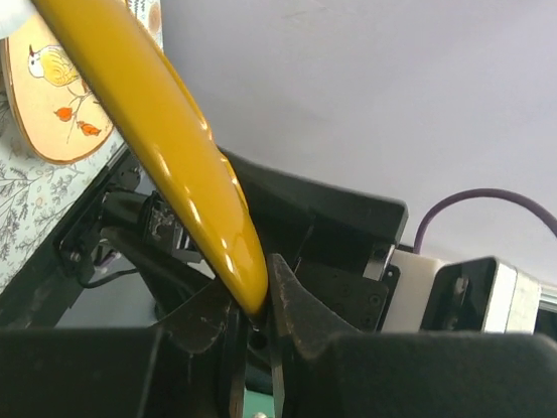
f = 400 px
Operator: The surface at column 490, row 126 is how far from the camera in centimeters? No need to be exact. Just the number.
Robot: 64
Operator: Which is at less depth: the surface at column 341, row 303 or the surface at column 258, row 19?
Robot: surface at column 341, row 303
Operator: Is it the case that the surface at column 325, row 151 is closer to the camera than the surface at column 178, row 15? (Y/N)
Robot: N
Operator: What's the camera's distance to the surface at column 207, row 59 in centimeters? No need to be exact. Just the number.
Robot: 65
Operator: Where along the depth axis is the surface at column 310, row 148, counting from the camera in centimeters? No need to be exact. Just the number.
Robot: 74
